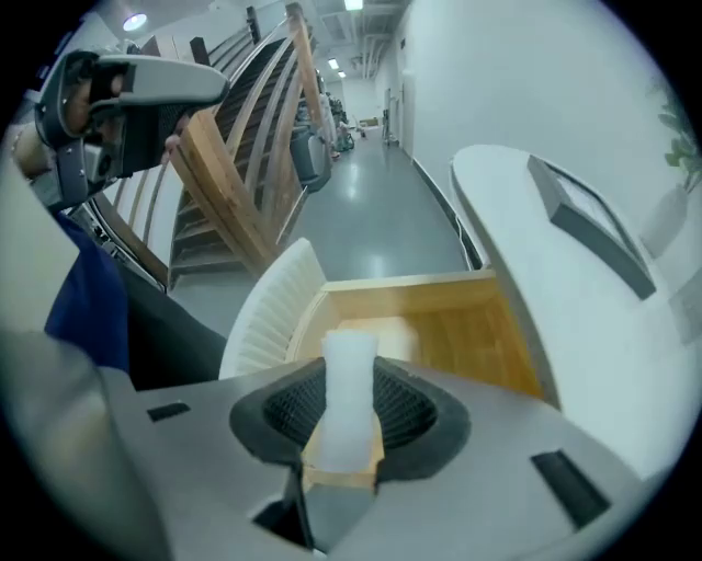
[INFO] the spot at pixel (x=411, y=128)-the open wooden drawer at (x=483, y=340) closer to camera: the open wooden drawer at (x=483, y=340)
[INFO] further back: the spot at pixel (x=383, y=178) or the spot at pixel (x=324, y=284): the spot at pixel (x=383, y=178)
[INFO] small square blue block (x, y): not in this picture
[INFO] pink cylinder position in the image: not in this picture
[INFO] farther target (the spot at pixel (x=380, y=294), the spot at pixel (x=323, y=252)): the spot at pixel (x=323, y=252)
